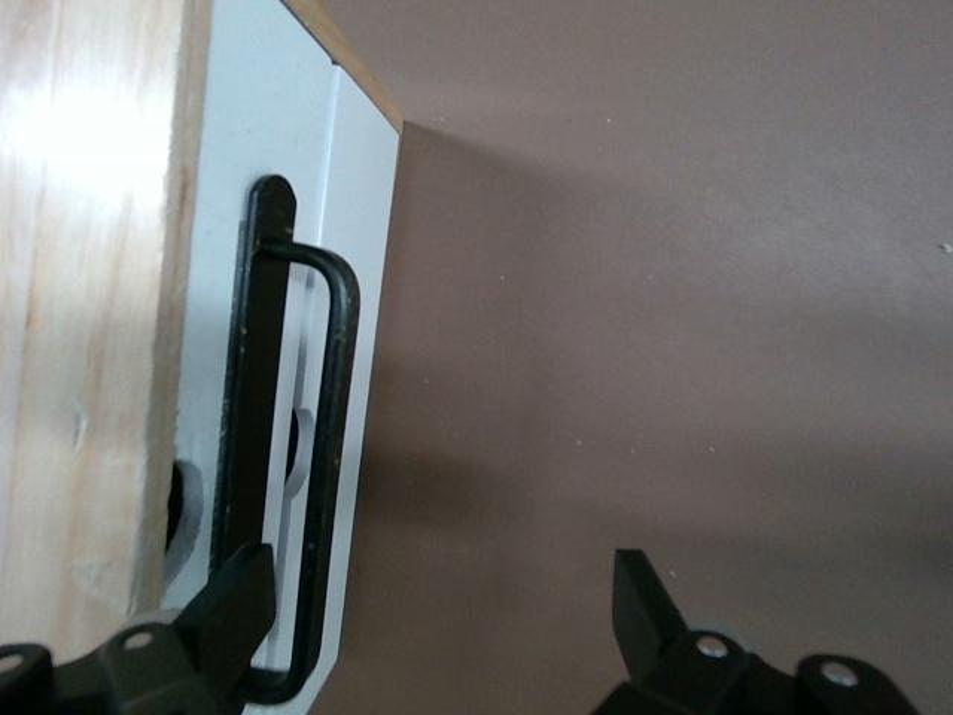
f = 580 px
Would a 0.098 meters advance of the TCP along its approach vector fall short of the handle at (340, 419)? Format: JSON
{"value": false}
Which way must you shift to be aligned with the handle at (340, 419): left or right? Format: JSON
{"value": "left"}
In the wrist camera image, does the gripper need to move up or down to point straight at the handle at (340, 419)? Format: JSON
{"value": "up"}
